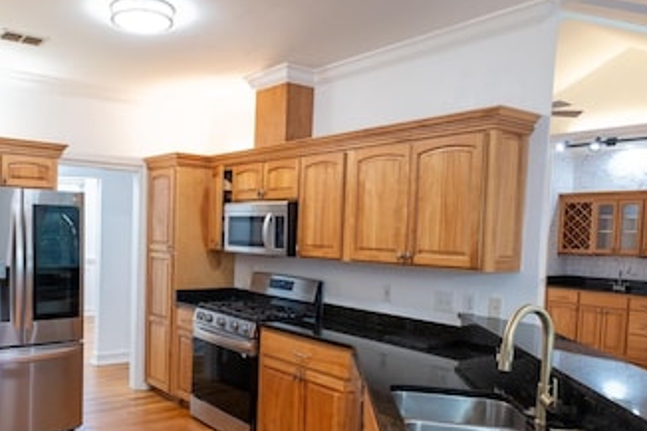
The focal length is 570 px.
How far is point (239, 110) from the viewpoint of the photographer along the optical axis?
5.07 meters

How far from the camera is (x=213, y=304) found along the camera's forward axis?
4291 millimetres

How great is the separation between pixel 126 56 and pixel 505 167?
2539mm

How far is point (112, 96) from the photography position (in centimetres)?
479

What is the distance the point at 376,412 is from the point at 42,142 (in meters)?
3.36

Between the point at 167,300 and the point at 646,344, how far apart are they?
18.3 ft

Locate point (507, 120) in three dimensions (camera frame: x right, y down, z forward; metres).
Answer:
(0.89, -0.47, 3.23)

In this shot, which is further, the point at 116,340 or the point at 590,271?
the point at 590,271

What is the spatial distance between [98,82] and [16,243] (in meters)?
1.70

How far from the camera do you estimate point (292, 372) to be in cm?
354

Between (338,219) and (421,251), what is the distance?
0.64 meters

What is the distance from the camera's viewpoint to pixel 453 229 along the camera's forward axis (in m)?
3.29

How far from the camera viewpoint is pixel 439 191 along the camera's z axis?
334 centimetres

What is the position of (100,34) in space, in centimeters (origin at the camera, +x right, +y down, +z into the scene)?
(-141, -114, 347)

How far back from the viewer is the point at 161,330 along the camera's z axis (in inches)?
187

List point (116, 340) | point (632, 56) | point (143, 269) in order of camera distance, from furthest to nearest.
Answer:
1. point (632, 56)
2. point (116, 340)
3. point (143, 269)

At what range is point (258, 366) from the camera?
149 inches

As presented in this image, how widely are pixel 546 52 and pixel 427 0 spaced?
694 mm

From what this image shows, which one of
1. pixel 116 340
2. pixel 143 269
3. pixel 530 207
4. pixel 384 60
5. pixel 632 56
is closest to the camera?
pixel 530 207

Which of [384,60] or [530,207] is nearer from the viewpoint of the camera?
[530,207]

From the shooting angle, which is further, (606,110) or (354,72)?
(606,110)

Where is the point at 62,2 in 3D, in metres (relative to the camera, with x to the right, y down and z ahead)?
(-1.42, -1.16, 2.98)

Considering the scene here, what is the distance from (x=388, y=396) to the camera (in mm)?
2141
